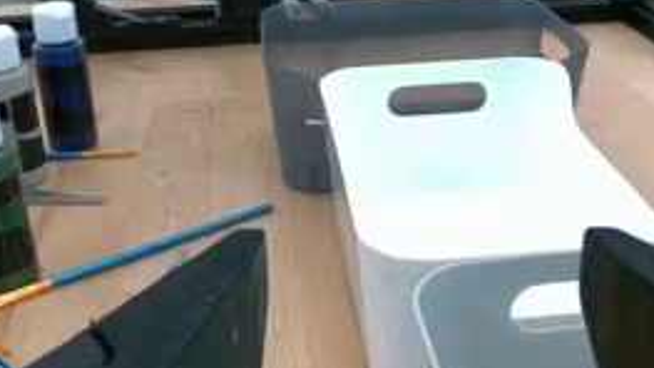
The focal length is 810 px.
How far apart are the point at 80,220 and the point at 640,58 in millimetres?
487

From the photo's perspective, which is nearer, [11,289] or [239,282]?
[239,282]

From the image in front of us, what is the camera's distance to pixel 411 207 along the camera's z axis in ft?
1.531

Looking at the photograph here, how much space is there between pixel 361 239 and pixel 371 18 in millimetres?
313

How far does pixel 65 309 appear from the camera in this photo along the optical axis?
0.395m

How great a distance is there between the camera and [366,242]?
29.2cm

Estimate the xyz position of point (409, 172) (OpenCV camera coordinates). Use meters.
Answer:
(0.048, -0.007, 0.472)

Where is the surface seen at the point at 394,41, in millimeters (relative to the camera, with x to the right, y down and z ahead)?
(49, -106, 583)

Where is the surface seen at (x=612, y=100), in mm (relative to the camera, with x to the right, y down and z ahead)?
(219, -64, 606)

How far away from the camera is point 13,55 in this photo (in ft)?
1.545

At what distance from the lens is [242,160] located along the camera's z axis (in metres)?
0.532

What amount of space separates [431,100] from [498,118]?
0.135 ft

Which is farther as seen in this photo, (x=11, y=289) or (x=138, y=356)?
(x=11, y=289)

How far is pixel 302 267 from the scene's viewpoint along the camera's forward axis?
423 mm

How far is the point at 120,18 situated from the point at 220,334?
69.9 cm

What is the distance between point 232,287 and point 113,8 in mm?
722

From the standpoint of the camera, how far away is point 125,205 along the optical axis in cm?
48.5

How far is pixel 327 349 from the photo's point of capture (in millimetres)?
366

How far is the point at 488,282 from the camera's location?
0.919 ft

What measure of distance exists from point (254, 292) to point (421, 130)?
1.233 ft
